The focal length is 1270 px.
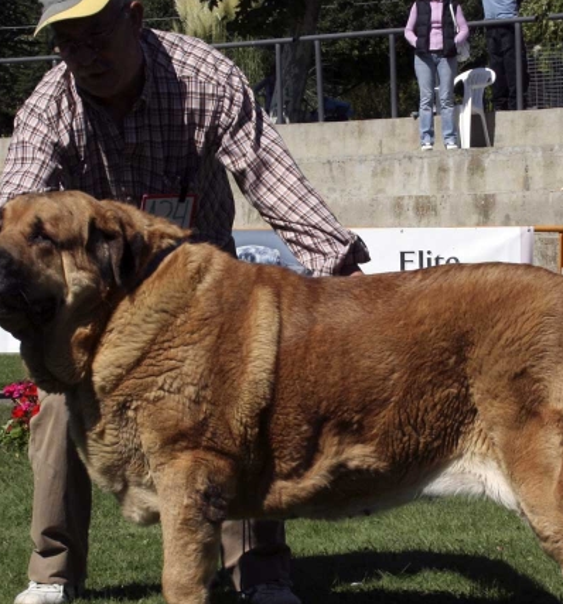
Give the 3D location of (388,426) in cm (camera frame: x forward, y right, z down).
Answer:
(448, 38, 44)

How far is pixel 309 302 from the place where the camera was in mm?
4567

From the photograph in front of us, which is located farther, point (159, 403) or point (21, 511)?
point (21, 511)

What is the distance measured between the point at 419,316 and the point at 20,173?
1624 millimetres

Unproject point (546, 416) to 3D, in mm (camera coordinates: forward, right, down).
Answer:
(4323, 902, 390)

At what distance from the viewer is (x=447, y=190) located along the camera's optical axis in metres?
15.1

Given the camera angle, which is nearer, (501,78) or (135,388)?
(135,388)

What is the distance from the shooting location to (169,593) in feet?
14.8

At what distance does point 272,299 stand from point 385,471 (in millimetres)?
734

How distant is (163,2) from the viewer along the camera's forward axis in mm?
40092

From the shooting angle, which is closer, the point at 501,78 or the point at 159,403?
the point at 159,403

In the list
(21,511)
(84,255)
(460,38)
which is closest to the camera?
(84,255)

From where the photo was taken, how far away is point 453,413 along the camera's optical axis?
4.46m

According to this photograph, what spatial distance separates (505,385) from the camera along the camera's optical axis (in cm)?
438

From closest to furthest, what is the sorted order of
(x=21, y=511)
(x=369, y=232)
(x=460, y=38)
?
(x=21, y=511)
(x=369, y=232)
(x=460, y=38)

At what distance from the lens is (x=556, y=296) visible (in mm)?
4426

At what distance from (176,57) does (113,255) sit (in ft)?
3.59

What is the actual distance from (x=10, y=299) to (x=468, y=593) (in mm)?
2530

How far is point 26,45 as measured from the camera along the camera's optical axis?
3365 centimetres

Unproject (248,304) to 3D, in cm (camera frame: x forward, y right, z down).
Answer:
(451, -12, 1)

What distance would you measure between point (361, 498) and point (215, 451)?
0.57 m

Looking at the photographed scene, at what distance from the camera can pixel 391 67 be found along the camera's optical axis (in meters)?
17.6

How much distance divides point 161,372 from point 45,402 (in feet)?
3.55
